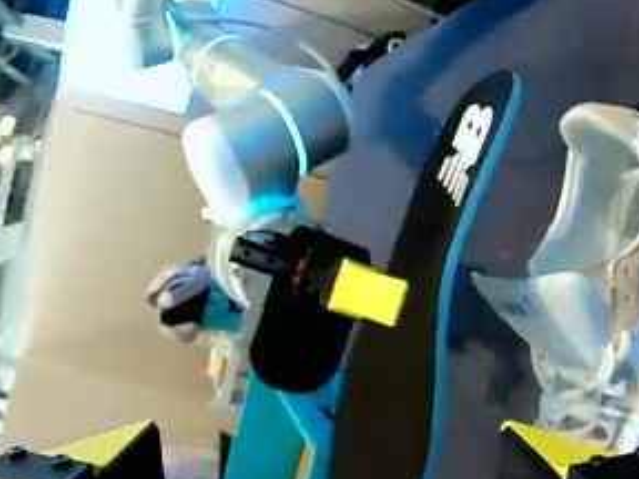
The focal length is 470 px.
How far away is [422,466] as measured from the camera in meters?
0.158

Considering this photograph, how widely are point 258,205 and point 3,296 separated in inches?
276.18

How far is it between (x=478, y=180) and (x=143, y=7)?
586mm

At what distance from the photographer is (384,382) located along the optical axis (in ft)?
0.674

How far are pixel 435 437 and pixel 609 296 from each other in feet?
0.427

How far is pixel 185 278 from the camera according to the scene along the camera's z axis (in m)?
1.921

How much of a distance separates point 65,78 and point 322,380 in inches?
81.37

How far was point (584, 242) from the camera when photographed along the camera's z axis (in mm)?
297

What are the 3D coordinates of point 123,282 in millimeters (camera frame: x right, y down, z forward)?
(-1084, 233, 2427)

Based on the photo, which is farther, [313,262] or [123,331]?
[123,331]

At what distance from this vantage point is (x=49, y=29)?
4.908m

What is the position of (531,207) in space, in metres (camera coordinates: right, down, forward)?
(0.217, -0.034, 0.448)

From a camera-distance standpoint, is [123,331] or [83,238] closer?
[83,238]

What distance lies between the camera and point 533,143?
18.20 inches

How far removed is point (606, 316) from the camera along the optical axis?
0.686 ft

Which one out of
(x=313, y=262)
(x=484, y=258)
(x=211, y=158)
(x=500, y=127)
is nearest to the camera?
(x=500, y=127)

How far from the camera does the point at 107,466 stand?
0.078m
